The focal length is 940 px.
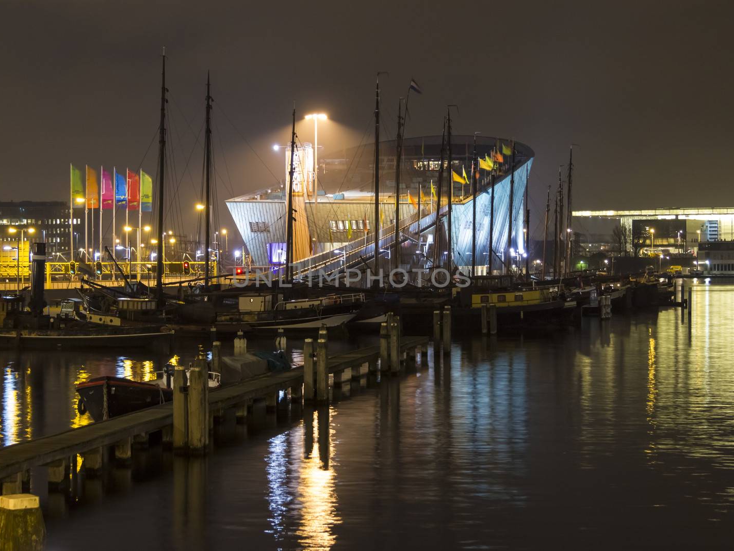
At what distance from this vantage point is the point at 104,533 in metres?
14.9

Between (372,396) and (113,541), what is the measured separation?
15379 millimetres

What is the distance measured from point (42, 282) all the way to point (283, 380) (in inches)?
1131

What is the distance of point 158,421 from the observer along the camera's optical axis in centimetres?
1924

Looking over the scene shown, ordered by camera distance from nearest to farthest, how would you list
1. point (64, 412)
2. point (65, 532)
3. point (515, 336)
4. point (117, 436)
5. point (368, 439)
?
1. point (65, 532)
2. point (117, 436)
3. point (368, 439)
4. point (64, 412)
5. point (515, 336)

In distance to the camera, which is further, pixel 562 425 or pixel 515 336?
pixel 515 336

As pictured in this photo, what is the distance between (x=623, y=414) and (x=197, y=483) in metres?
13.5

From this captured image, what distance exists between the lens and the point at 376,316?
54.3 meters

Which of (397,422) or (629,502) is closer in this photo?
(629,502)

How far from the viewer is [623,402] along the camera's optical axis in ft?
94.3

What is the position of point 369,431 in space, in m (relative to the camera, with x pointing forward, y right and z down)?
(23.27, 0.06, 3.87)

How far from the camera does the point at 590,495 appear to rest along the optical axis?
676 inches

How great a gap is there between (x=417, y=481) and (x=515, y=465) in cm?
266

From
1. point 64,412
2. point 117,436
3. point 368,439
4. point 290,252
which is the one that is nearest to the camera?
point 117,436

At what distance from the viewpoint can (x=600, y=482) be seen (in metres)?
18.2

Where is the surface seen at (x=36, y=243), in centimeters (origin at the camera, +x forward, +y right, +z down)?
(4757, -1684, -163)

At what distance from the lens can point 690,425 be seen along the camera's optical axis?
24534 mm

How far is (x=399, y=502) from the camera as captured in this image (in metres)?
16.6

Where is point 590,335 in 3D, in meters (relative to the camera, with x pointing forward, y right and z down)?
(54.69, 12.97, 3.50)

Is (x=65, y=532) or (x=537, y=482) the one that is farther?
(x=537, y=482)

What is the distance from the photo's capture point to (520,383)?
33.2m

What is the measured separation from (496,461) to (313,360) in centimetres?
797

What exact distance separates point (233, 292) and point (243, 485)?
37767 millimetres
